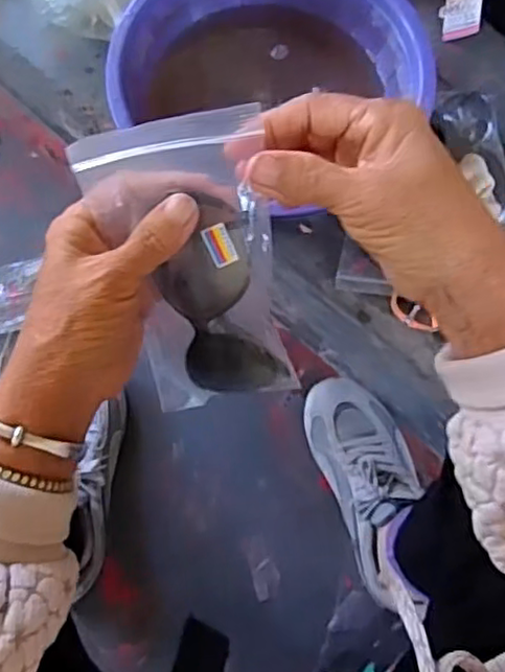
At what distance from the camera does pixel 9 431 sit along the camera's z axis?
28.5cm

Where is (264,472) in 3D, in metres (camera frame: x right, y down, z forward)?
(0.011, 0.153, 0.784)

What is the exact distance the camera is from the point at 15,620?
0.27 meters

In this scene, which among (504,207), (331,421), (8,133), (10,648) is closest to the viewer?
(10,648)

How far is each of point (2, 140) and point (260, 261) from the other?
27.47 inches

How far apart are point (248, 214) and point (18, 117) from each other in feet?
2.29

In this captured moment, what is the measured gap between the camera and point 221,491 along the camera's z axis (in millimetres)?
774

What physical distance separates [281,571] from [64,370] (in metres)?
0.54

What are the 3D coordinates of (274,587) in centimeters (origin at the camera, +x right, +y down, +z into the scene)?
(2.1, 26.6, 75.3)

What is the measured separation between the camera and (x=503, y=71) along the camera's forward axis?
696 millimetres

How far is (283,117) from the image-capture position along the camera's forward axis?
0.29m

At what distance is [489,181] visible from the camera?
62.2 cm

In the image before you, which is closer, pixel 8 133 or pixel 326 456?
pixel 326 456

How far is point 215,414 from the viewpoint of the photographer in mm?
785

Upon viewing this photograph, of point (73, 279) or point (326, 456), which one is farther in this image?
point (326, 456)

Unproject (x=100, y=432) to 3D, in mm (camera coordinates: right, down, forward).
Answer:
(-166, 102, 721)

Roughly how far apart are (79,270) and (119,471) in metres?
0.51

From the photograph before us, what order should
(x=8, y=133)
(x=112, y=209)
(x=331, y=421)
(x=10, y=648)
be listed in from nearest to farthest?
1. (x=10, y=648)
2. (x=112, y=209)
3. (x=331, y=421)
4. (x=8, y=133)

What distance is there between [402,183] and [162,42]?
46.4cm

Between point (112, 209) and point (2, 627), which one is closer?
point (2, 627)

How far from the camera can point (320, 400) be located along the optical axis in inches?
29.72

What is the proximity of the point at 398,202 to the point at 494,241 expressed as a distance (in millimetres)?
45

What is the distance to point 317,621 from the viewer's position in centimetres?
74.3
